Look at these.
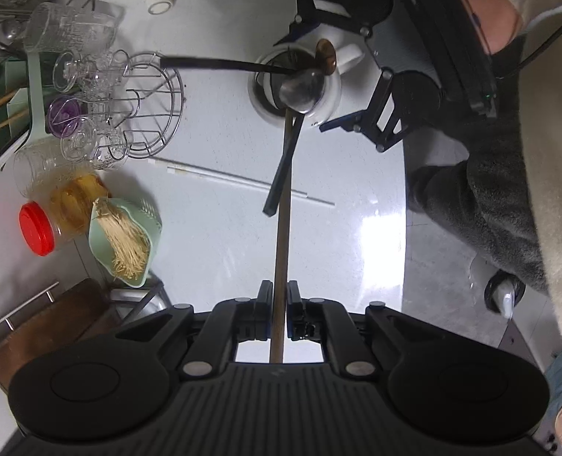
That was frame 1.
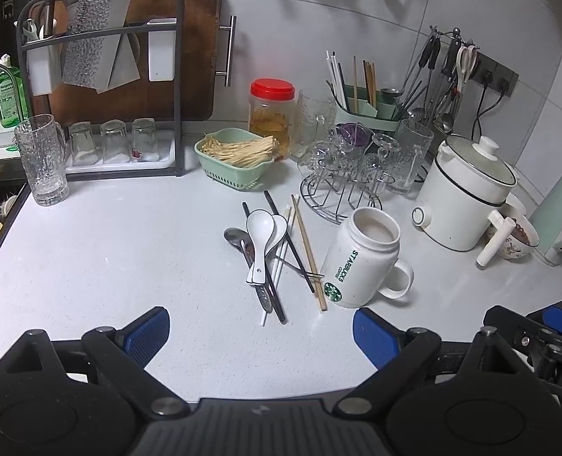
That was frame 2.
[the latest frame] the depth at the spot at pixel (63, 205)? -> about 48.2cm
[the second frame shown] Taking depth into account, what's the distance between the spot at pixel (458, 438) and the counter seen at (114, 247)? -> about 48.6cm
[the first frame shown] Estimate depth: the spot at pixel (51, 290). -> about 34.7cm
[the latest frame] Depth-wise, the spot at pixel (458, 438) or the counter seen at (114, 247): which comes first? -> the spot at pixel (458, 438)
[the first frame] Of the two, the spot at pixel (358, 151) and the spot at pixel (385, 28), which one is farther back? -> the spot at pixel (358, 151)
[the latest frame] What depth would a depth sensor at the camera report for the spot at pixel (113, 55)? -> about 41.5cm
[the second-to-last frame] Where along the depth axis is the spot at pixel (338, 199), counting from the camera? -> about 35.7cm
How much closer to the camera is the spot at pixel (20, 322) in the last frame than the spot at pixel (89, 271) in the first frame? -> 17.4cm
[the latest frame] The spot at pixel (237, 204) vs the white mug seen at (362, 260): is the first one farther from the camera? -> yes
